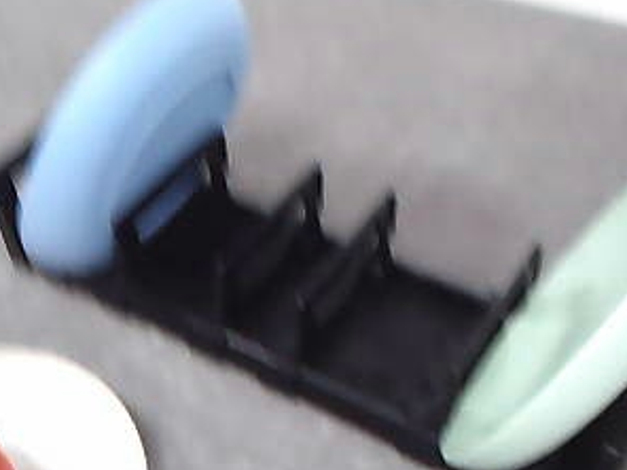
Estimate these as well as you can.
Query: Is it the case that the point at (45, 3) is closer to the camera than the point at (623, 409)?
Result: No
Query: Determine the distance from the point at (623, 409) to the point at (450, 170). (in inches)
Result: My estimate is 11.2 inches.
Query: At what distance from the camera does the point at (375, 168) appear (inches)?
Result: Close to 27.7 inches.
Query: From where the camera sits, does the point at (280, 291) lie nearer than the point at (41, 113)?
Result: Yes
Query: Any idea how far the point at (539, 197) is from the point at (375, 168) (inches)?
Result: It comes to 4.6 inches.
